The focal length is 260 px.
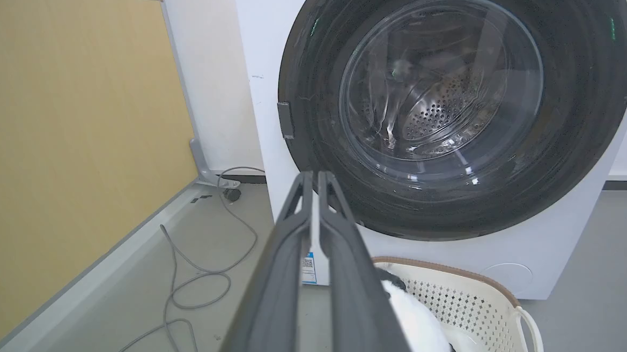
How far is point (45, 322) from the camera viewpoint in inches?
25.68

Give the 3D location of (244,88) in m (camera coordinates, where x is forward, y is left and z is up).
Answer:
(1.013, 0.268, 0.342)

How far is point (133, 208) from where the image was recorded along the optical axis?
0.886 meters

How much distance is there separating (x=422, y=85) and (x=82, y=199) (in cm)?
90.1

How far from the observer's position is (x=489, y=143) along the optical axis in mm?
443

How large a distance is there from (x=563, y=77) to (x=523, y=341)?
410 mm

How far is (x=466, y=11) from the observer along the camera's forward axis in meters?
0.347

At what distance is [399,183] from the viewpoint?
49.1cm

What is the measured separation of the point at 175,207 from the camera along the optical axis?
107.8cm

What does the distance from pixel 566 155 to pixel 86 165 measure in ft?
3.525

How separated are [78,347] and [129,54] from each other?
2.685ft

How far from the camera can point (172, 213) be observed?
1063mm

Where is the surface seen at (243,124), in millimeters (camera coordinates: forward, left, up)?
(1095, 294, 217)

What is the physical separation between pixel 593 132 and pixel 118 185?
112.4 centimetres

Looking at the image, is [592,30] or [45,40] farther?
[45,40]

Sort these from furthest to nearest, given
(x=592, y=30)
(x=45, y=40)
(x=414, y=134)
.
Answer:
(x=45, y=40) > (x=414, y=134) > (x=592, y=30)

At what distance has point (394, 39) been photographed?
0.393m

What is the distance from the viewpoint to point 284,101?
425mm

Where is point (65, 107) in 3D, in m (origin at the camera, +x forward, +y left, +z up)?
(0.657, 0.637, 0.175)

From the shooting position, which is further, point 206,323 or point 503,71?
point 206,323

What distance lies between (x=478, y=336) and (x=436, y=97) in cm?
49.2

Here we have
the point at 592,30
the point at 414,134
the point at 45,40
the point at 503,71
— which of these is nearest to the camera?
the point at 592,30

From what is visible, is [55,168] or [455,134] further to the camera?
[55,168]
